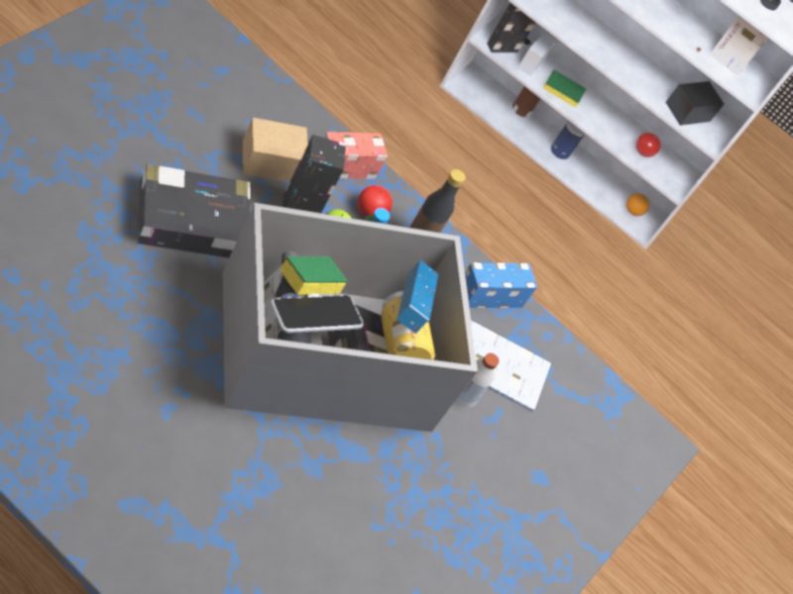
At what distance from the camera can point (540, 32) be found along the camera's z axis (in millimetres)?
4358

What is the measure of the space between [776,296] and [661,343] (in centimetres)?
50.8

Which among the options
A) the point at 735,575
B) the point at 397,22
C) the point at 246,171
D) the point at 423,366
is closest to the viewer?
the point at 423,366

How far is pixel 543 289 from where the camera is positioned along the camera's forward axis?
412.8 cm

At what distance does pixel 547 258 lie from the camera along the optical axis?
4.201 m

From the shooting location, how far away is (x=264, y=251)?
2.732 m

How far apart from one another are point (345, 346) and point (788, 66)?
188.5 cm

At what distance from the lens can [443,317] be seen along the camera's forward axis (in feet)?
9.021

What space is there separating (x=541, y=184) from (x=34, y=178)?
1959 mm

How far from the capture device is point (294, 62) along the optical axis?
4.289 metres

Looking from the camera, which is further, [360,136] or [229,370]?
[360,136]

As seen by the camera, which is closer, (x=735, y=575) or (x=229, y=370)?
(x=229, y=370)

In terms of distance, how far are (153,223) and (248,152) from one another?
30.0cm

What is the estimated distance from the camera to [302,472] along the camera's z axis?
2.604m

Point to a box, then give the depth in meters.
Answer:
(273, 148), 2.916 meters

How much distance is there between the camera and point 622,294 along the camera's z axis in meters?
4.226

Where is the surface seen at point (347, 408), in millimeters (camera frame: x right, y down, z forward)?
(-89, 202, 2658)

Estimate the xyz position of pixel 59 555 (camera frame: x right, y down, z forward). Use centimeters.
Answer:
(-54.3, 41.8, 236.5)
